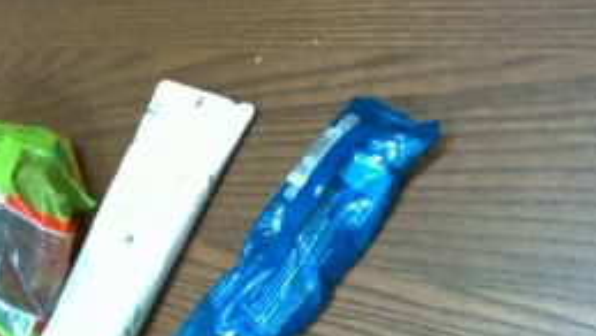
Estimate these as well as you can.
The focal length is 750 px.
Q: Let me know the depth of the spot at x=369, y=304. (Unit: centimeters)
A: 39.1
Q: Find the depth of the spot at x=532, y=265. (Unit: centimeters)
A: 36.4
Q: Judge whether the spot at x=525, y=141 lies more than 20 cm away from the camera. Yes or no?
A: yes
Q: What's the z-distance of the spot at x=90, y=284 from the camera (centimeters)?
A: 42.6
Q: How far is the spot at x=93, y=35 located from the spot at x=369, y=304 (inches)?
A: 11.5
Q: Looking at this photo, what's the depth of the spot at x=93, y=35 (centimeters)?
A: 54.1
